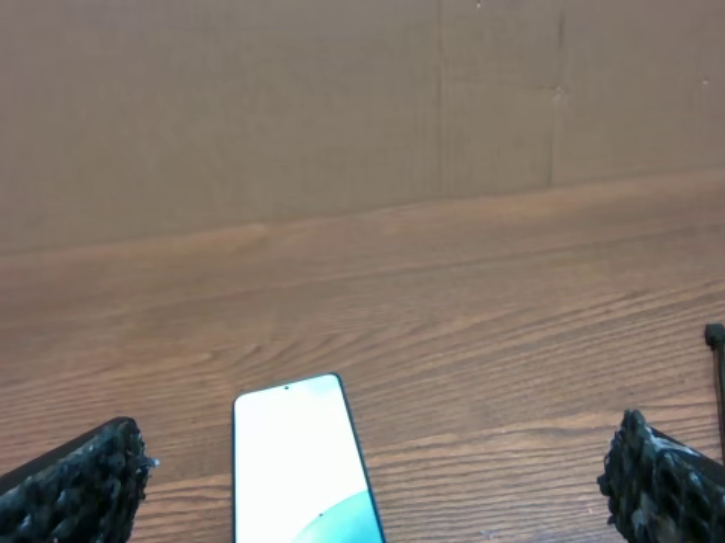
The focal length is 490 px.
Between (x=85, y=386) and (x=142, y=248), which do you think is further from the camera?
(x=142, y=248)

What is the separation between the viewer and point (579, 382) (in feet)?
1.082

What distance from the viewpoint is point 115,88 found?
21.25 inches

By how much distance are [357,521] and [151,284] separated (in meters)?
0.357

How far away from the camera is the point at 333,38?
53.6 cm

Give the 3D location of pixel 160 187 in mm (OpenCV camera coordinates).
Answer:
(-239, -100, 593)

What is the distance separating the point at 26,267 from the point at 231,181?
0.251m

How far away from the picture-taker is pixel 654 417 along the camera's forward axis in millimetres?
296

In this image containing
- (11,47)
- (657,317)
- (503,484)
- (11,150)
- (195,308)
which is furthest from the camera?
(11,150)

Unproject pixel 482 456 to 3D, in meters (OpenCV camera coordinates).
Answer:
(0.071, 0.109, 0.287)

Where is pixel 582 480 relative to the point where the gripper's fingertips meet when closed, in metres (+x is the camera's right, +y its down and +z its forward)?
(0.119, 0.082, 0.170)

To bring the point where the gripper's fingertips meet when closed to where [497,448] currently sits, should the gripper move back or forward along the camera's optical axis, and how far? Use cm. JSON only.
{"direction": "forward", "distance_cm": 19.6}

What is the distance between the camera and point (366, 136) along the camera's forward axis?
58.8cm

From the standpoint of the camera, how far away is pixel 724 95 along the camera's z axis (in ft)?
1.975

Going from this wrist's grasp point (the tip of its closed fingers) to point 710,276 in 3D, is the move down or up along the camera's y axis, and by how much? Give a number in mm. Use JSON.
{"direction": "up", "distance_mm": 29}

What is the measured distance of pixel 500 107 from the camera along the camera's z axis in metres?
0.586

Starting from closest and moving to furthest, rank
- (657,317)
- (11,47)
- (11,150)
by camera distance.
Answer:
(657,317) → (11,47) → (11,150)

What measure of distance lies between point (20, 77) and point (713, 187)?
2.631 feet

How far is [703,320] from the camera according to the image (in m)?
0.371

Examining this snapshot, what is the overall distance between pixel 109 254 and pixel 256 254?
18.2 cm

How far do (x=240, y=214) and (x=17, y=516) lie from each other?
22.45 inches

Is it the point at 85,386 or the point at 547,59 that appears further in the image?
the point at 547,59

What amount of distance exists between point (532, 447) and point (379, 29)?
454mm

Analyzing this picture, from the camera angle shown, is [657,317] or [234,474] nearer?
[234,474]

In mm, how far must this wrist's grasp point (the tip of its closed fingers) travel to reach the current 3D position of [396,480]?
203

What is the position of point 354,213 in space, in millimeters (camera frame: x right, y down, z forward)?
(-10, -73, 619)

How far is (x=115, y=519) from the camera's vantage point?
89 mm
